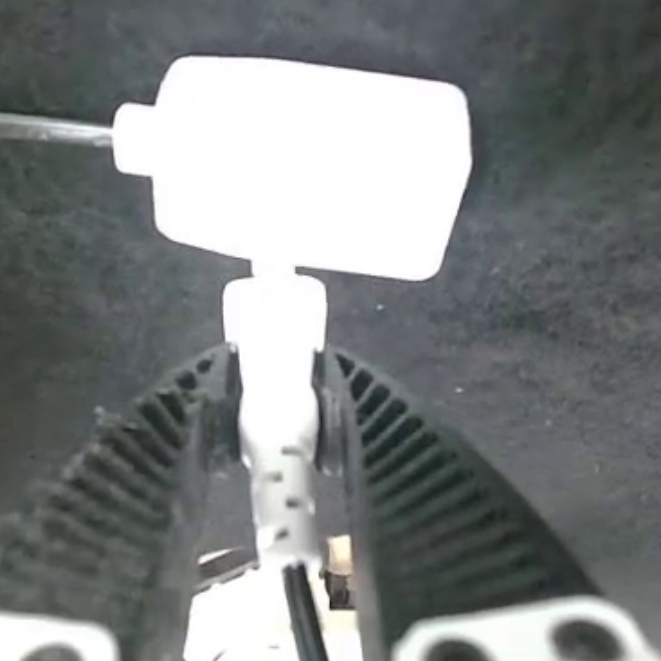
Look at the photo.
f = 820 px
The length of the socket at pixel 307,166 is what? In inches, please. 2.3 inches
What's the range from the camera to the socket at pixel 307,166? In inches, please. 5.0 inches
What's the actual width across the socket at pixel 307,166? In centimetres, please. 3.2 centimetres
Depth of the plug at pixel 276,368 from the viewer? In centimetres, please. 12.8 centimetres
